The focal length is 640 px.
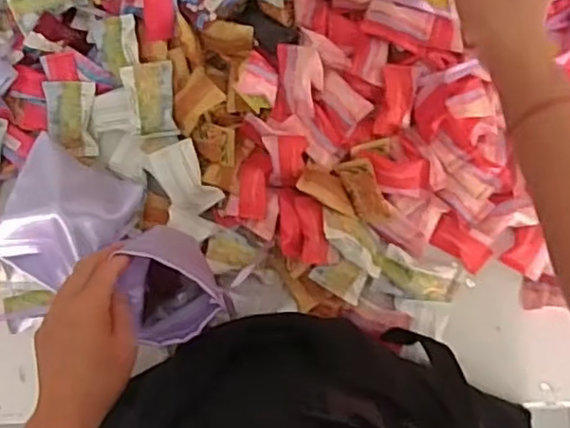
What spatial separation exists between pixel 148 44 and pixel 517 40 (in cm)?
32.2

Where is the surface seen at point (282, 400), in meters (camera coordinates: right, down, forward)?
(-0.006, 0.123, 0.447)

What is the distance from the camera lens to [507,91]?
484 millimetres

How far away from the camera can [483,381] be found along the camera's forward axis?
0.692 m

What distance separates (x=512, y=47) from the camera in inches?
18.56

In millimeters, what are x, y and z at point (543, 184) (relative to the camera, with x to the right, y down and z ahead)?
(161, -21, 448)

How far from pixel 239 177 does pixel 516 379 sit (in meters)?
0.338

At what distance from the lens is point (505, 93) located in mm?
485

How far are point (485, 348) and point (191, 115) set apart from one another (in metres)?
0.368

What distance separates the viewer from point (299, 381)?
0.464m

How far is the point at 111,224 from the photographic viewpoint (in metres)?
0.599

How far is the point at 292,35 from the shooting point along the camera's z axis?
0.594m

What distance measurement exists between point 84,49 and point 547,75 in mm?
404

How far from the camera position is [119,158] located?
634 millimetres

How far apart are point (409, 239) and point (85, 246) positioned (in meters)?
0.306

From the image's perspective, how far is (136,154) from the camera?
24.38 inches

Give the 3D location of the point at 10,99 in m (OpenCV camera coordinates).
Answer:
(-0.278, -0.116, 0.603)
